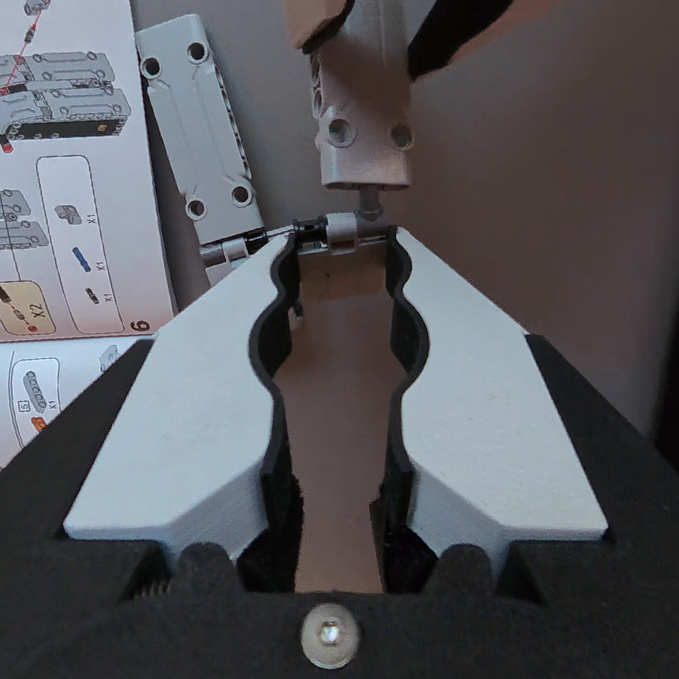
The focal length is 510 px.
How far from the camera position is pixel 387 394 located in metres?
0.23

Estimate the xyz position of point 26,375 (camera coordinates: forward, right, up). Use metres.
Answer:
(0.207, -0.124, -0.012)

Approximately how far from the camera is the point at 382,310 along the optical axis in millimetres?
211

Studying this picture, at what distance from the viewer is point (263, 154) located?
181 mm

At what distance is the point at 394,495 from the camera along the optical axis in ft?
0.26

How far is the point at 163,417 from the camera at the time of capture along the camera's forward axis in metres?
0.08

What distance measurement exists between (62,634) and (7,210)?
0.17 metres

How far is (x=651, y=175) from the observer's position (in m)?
0.19

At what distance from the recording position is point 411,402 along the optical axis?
0.08m

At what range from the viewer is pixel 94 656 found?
5.3 centimetres

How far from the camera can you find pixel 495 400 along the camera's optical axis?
8.2 cm

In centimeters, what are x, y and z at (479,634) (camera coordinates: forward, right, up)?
(5.4, 1.4, -2.9)

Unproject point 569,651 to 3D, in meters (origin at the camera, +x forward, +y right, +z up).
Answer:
(0.052, 0.022, -0.029)
